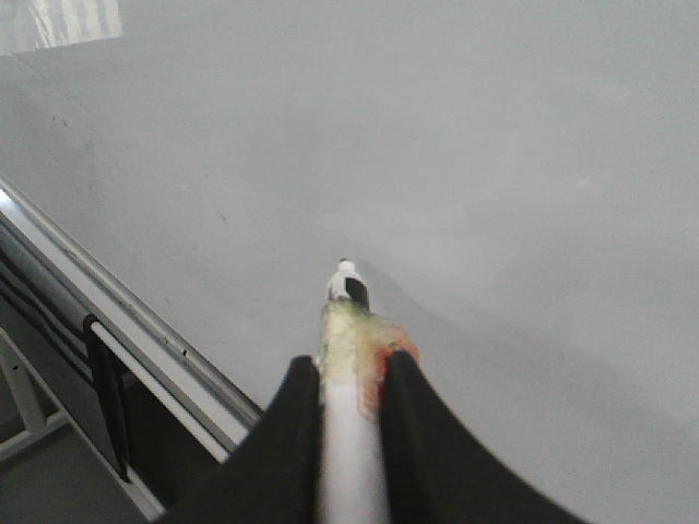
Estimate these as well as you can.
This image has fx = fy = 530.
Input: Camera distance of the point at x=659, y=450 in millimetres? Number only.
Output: 167
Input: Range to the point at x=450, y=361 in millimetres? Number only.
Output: 211
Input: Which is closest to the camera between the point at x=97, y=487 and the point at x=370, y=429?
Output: point at x=370, y=429
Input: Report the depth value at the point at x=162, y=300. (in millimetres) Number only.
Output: 385
